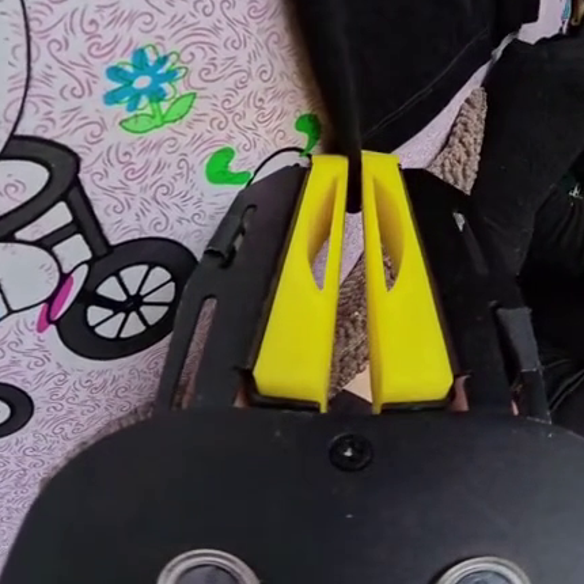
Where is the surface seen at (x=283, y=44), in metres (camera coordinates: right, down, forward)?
(-0.005, -0.088, 0.118)

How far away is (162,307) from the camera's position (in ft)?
0.52

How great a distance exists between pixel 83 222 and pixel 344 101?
0.11 m

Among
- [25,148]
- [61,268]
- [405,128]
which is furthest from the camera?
[405,128]

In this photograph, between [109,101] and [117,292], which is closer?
[109,101]

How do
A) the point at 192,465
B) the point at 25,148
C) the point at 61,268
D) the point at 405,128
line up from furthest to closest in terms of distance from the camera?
the point at 405,128
the point at 61,268
the point at 25,148
the point at 192,465

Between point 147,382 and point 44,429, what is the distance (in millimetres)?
53

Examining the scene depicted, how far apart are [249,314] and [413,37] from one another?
16.3 centimetres

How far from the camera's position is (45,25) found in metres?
0.07

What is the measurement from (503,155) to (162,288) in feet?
0.74

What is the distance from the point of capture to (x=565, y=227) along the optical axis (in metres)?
0.27

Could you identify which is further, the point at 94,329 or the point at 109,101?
the point at 94,329

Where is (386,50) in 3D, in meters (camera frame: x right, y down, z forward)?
(0.043, -0.109, 0.148)

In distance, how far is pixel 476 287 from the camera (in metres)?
0.08

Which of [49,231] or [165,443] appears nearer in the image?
[165,443]

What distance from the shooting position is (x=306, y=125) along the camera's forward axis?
15.2 cm

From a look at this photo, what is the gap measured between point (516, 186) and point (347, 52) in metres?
0.17

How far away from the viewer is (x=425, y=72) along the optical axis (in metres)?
0.18

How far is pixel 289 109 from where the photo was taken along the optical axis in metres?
0.14

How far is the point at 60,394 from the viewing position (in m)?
0.14

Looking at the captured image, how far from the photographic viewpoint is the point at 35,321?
120 millimetres

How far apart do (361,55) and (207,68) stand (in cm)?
7.4

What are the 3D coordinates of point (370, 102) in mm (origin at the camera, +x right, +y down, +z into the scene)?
(36, -88, 161)
